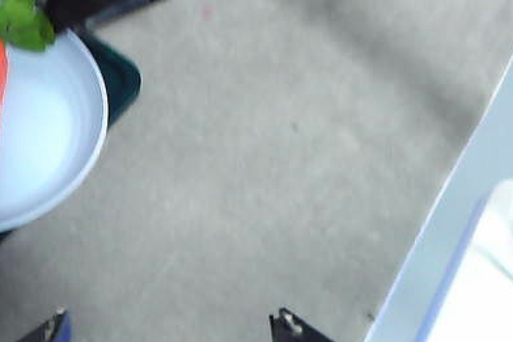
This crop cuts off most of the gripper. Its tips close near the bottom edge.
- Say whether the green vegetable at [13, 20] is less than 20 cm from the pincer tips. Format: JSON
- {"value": false}
